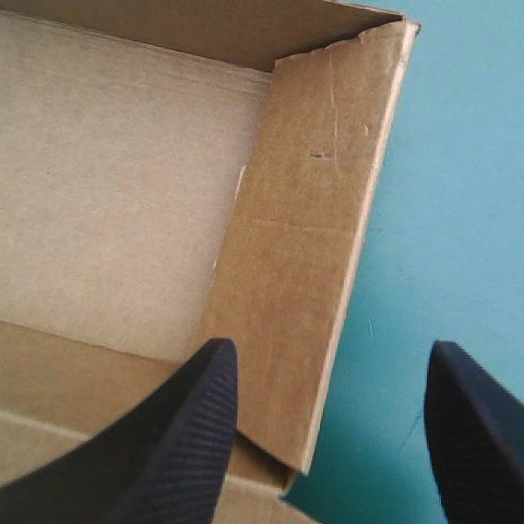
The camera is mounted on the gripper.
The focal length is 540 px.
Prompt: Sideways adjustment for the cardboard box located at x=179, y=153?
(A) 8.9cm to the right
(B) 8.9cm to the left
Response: (B)

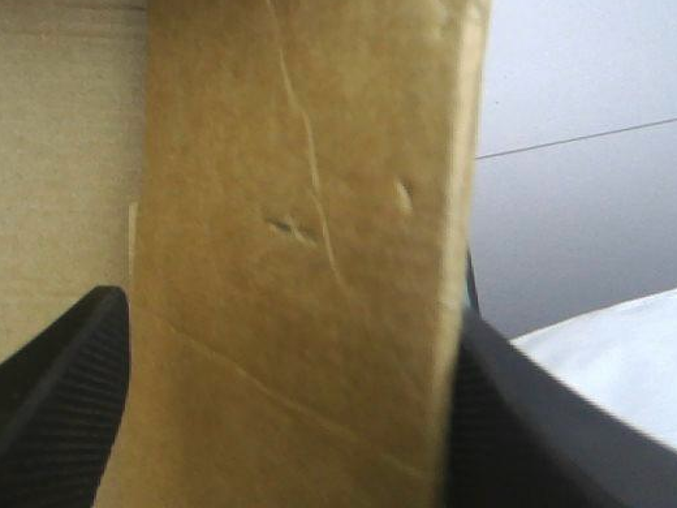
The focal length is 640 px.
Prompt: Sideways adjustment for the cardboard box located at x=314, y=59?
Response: 0.7cm to the right

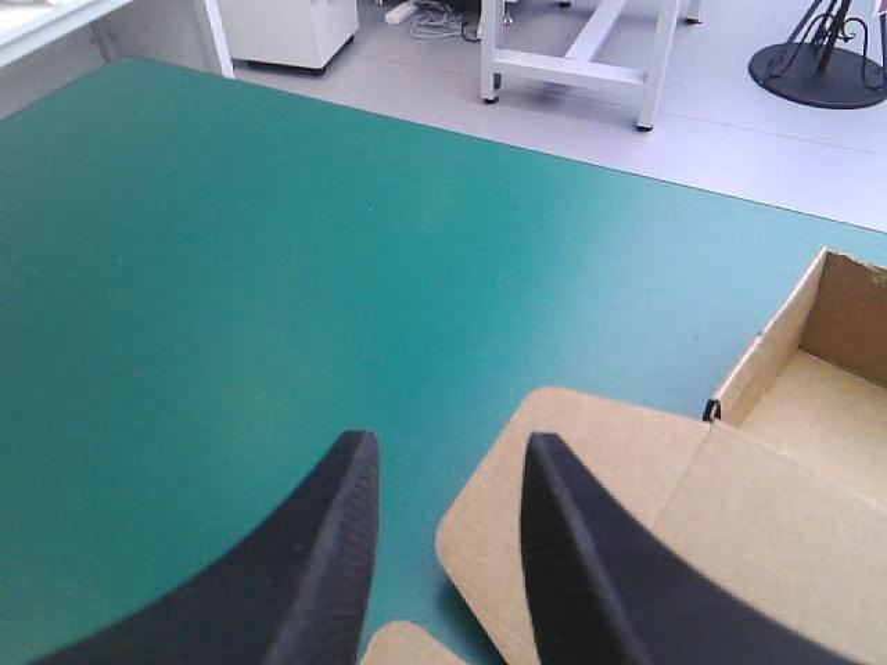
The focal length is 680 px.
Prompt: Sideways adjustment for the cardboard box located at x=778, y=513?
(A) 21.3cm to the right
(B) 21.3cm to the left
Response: (A)

